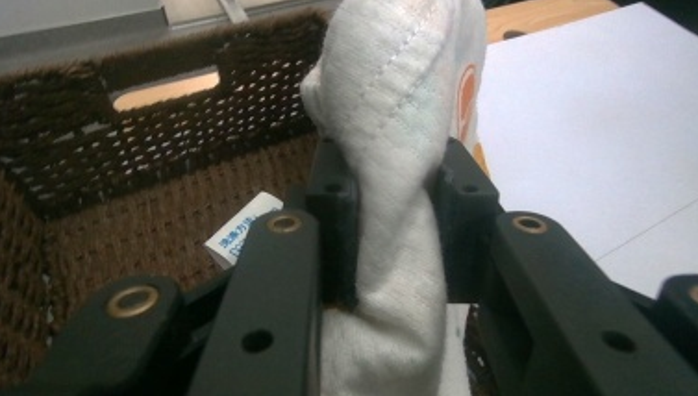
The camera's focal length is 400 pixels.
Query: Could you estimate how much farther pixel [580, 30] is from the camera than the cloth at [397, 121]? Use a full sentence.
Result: From the camera, pixel [580, 30] is more distant than the cloth at [397, 121] by 492 mm.
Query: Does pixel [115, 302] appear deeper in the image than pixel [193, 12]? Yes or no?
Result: no
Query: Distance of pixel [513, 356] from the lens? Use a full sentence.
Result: The photo places pixel [513, 356] at a depth of 73 mm.
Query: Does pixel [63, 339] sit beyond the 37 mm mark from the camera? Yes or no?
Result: yes
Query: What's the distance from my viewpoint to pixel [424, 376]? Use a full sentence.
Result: Measured from the camera, pixel [424, 376] is 85 mm away.
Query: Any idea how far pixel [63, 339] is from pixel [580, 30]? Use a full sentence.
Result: The real-world distance between pixel [63, 339] and pixel [580, 30] is approximately 702 mm.
